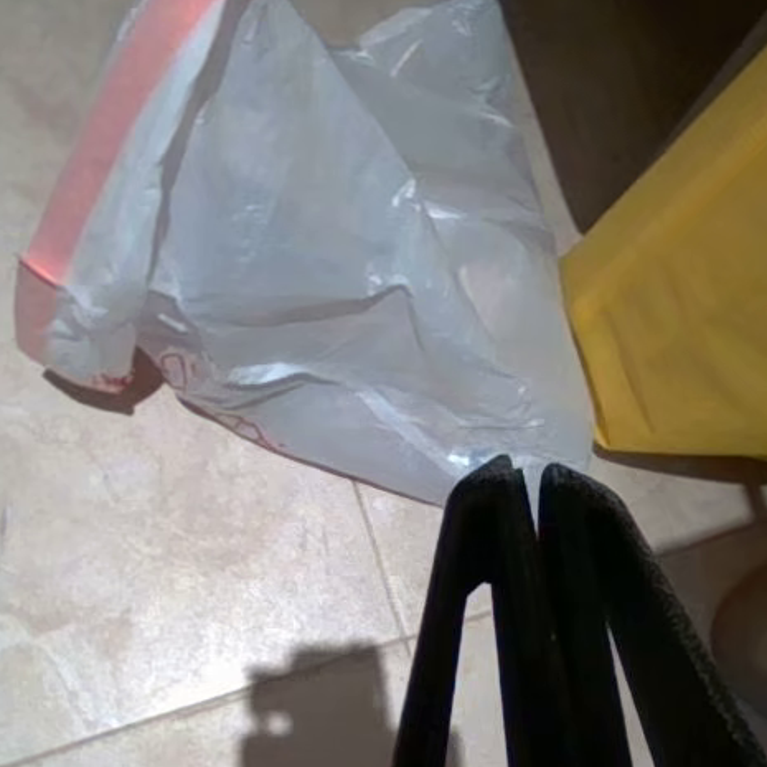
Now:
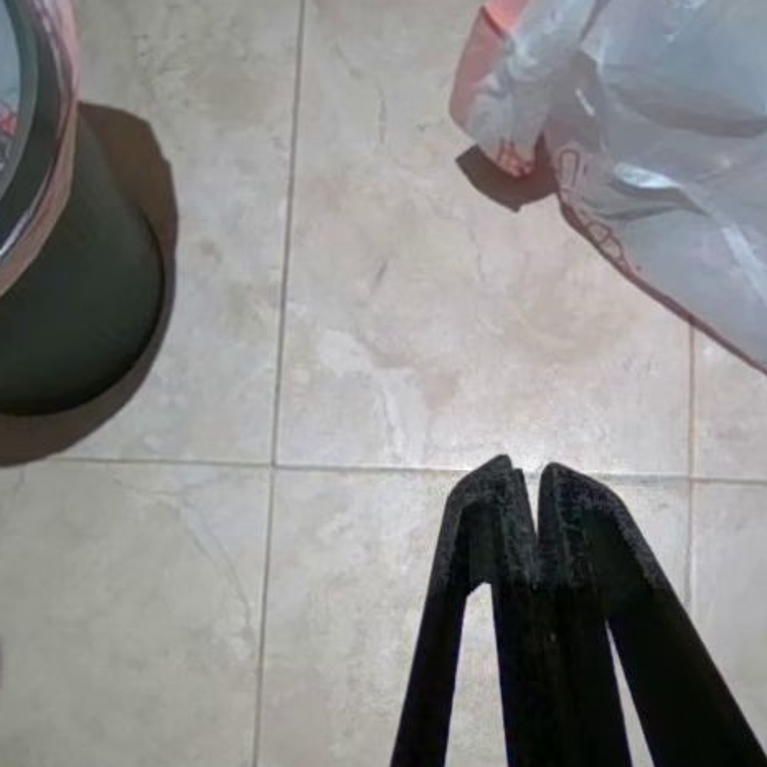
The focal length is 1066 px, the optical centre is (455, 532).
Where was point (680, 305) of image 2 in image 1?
[336, 469]
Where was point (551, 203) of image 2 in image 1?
[167, 396]
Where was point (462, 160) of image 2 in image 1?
[52, 377]
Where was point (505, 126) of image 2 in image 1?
[92, 363]
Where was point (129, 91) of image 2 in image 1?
out of view
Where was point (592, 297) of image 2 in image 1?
[244, 484]
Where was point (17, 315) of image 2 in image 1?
out of view
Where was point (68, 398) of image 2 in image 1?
out of view
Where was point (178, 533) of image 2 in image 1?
out of view
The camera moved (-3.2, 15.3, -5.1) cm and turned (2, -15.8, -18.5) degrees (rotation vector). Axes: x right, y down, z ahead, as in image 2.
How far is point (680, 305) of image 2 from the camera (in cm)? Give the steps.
In image 1: (336, 469)
Lens distortion: small
Corrected for the turn = (336, 469) rotated by (-2, 15.8, 18.5) degrees = (647, 518)
Shift in y = 518 - 305 = 213 px
Pixels from centre = 518 - 532 = -14 px
Depth = (focal length × move down - pixels from centre × move ahead) / shift = (1066 × 15.3 - (-14) × (-5.1)) / 213 = (16309.8 - 71.4) / 213 = 16238.4 / 213 = 76.2 cm
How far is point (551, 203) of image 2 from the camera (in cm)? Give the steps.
In image 1: (167, 396)
Lens distortion: small
Corrected for the turn = (167, 396) rotated by (-2, 15.8, 18.5) degrees = (513, 402)
Shift in y = 402 - 203 = 199 px
Pixels from centre = 402 - 532 = -130 px
Depth = (focal length × move down - pixels from centre × move ahead) / shift = (1066 × 15.3 - (-130) × (-5.1)) / 199 = (16309.8 - 663) / 199 = 15646.8 / 199 = 78.6 cm
